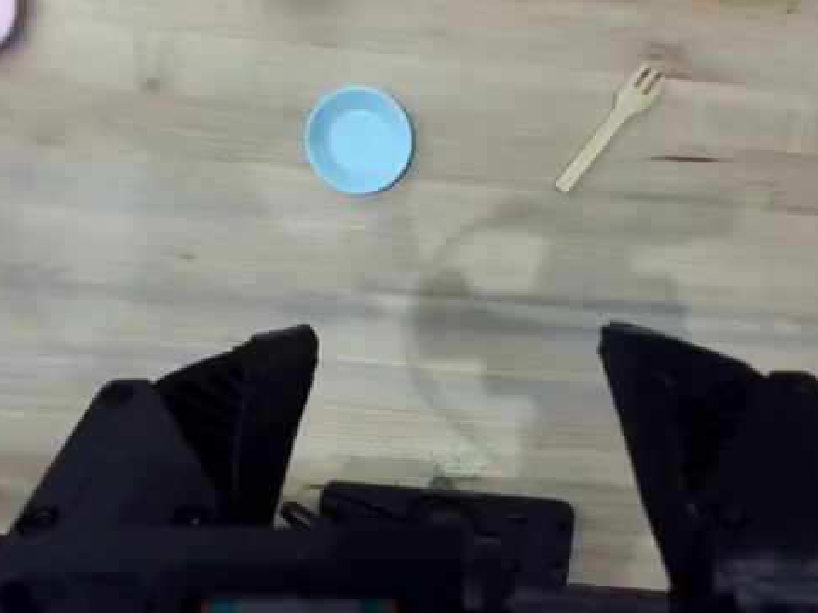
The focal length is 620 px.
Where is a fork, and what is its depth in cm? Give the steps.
Position in the image: (612, 126)
Opposite edges: (558, 190), (659, 65)
Span in the image = √((659 − 558)² + (190 − 65)²) = 161 px
True span ≈ 11.8 cm
Distance from the camera = focal length × true span ÷ span in the image = 620 × 11.8 ÷ 161 = 45.4 cm
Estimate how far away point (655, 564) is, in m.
0.50
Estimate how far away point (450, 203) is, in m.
0.47
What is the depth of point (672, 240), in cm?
47.7
